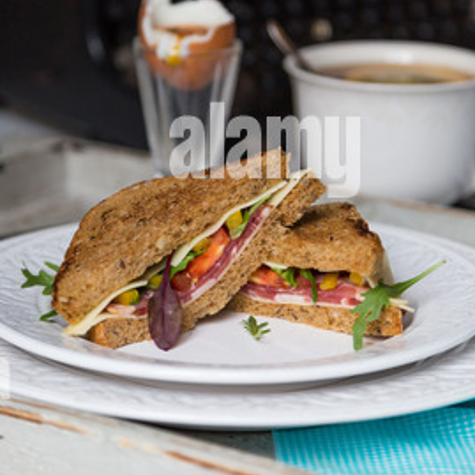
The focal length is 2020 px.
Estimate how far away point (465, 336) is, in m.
0.862
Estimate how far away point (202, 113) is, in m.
1.162
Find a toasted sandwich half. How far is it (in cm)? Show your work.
Location: (175, 248)
Opposite edges: (59, 311), (309, 173)
Span in the image = sqrt((309 - 59)^2 + (311 - 173)^2) = 286 px
Actual span ≈ 12.8 cm
Depth = focal length * actual span / span in the image = 2020 * 12.8 / 286 = 90.4 cm
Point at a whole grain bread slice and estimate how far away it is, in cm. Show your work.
Location: (152, 228)
Opposite edges: (53, 288), (283, 152)
Span in the image = sqrt((283 - 53)^2 + (288 - 152)^2) = 267 px
Actual span ≈ 11.9 cm
Depth = focal length * actual span / span in the image = 2020 * 11.9 / 267 = 90.0 cm
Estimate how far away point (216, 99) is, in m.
1.167
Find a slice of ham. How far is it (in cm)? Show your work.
Location: (306, 294)
Opposite edges: (242, 292), (362, 295)
Span in the image = sqrt((362 - 242)^2 + (295 - 292)^2) = 120 px
Actual span ≈ 5.4 cm
Depth = focal length * actual span / span in the image = 2020 * 5.4 / 120 = 90.9 cm
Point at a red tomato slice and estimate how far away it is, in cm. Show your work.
Location: (209, 256)
Opposite edges: (191, 278), (226, 232)
Span in the image = sqrt((226 - 191)^2 + (278 - 232)^2) = 58 px
Actual span ≈ 2.6 cm
Depth = focal length * actual span / span in the image = 2020 * 2.6 / 58 = 90.6 cm
